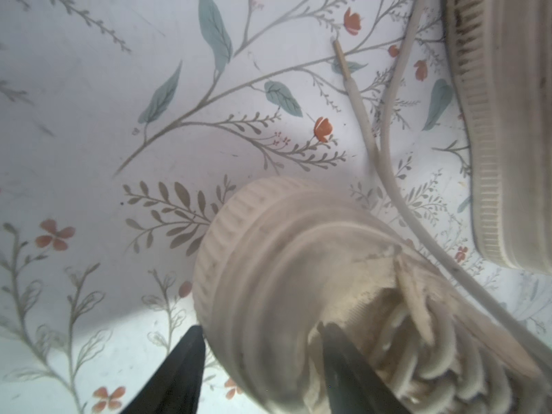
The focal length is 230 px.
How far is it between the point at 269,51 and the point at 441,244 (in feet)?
0.528

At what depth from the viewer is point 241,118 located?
0.105 metres

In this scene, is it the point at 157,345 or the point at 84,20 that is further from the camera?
the point at 157,345

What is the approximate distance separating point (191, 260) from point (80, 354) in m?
0.058

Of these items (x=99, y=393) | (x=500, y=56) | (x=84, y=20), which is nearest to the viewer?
(x=84, y=20)

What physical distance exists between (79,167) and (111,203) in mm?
16

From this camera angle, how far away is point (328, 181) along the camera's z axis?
12.6cm

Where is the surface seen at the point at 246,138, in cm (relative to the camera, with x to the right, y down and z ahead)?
(-1.4, -3.0, 10.7)

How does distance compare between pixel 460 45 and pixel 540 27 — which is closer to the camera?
pixel 540 27

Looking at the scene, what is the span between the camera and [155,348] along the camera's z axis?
0.107 m

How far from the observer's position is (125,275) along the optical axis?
0.322 ft

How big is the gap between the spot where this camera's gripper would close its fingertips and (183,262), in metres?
0.049

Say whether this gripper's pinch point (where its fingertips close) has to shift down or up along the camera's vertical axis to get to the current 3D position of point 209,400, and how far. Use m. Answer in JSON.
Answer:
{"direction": "down", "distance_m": 0.045}

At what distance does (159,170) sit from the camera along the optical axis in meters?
0.097

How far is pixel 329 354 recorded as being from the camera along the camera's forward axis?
0.279 ft

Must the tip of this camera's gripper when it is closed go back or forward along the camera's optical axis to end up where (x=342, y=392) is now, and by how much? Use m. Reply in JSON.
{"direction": "back", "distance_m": 0.019}

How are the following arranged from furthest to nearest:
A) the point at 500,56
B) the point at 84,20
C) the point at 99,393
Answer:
the point at 500,56, the point at 99,393, the point at 84,20

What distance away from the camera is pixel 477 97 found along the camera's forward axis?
0.475 ft

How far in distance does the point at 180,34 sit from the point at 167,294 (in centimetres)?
10.4

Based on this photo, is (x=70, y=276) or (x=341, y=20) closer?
(x=70, y=276)

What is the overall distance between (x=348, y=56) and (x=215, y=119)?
0.075m

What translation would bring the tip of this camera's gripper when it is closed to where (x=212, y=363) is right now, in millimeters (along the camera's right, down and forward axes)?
(-30, 25, 21)

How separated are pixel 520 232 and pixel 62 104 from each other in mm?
263

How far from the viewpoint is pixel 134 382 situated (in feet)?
0.349

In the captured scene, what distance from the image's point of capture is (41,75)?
78 mm

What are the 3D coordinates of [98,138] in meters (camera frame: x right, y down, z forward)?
(-0.069, -0.025, 0.087)

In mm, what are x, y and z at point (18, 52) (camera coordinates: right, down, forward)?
(-87, -49, 75)
